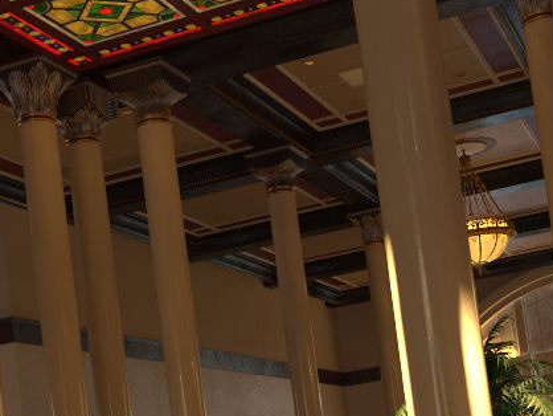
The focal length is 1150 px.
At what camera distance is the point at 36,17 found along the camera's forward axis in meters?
11.3

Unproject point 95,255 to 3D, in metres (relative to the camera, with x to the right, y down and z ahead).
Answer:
(-1.83, 0.49, 11.89)

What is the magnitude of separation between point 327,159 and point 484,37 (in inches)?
131

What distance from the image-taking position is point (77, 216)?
12048 mm

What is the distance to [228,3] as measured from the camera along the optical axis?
1156 centimetres

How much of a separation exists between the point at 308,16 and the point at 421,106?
7140 millimetres

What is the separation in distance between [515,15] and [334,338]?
16471mm

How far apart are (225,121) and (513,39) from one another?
341cm

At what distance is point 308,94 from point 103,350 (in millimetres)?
4365

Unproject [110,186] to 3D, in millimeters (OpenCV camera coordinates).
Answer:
(-2349, -272, 16725)

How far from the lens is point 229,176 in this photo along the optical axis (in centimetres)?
1620

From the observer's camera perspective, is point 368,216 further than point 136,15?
Yes

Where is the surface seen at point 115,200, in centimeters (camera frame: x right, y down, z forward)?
(-229, -7, 1678)

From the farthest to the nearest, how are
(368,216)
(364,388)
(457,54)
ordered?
1. (364,388)
2. (368,216)
3. (457,54)

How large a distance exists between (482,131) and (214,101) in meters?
4.95

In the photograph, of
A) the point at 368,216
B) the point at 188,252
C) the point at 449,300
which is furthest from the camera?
the point at 188,252

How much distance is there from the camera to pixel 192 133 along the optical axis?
15.1 m

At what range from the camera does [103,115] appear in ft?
40.3

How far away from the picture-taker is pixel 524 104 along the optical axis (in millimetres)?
14812

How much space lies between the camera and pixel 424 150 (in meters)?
4.82

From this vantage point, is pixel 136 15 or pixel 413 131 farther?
pixel 136 15

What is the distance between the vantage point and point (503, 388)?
5.21 metres
